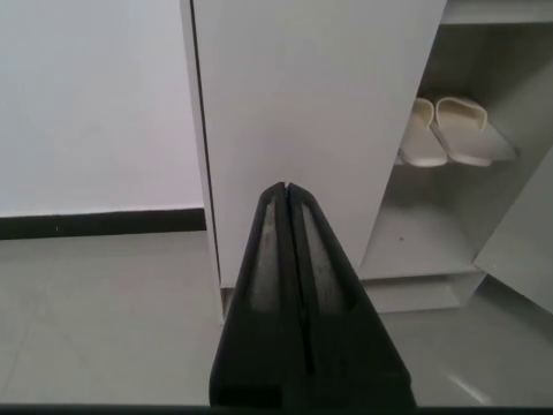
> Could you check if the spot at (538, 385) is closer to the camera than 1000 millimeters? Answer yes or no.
yes
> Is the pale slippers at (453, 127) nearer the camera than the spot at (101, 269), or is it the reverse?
the pale slippers at (453, 127)
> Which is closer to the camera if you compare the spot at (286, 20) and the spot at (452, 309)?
the spot at (286, 20)
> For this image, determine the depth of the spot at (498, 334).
approximately 775 millimeters
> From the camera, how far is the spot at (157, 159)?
approximately 776 millimeters
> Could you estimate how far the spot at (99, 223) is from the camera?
approximately 862 millimeters
